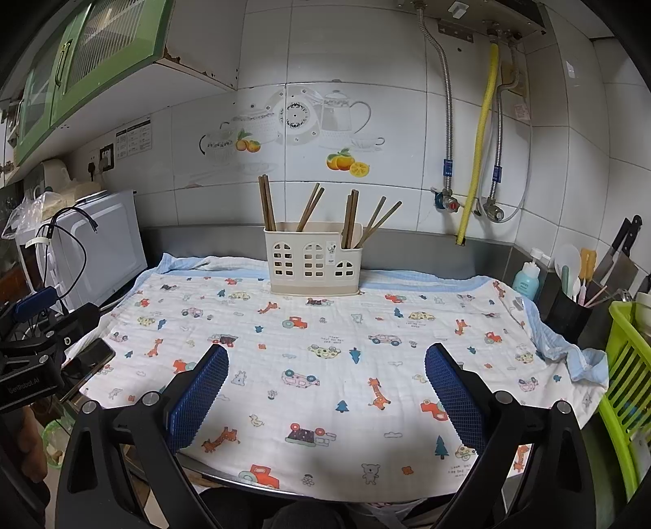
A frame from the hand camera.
Say which is more distant from the camera: pixel [182, 395] or pixel [213, 192]. pixel [213, 192]
Estimate the distance from the camera to pixel [466, 401]. (in centimeters) 6.9 cm
Along the viewing direction, how far away is pixel [360, 462] in centimeters? 22.2 cm
Please determine how far apart pixel [466, 401] and pixel [182, 395] are. (in centimeters) 9.8 cm
Looking at this photo, what's the depth of pixel [142, 166] in centimeters? 55.0 cm
How far does the camera sit from pixel [285, 150] in centimeters? 53.5 cm
